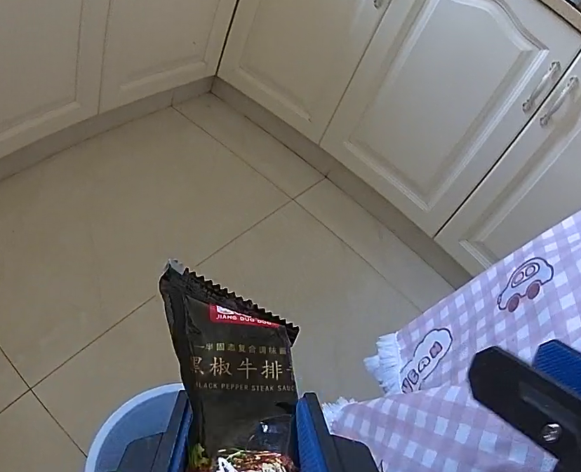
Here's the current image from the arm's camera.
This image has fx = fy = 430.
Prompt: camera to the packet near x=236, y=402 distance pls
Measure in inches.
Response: Approx. 4.5 inches.

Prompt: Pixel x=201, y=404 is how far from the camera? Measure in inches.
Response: Approx. 4.3 inches.

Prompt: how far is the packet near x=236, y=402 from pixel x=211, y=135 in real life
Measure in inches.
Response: Approx. 46.0 inches.

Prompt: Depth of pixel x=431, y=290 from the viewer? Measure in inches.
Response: Approx. 44.5 inches.

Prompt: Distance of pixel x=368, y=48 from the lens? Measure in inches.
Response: Approx. 38.9 inches.

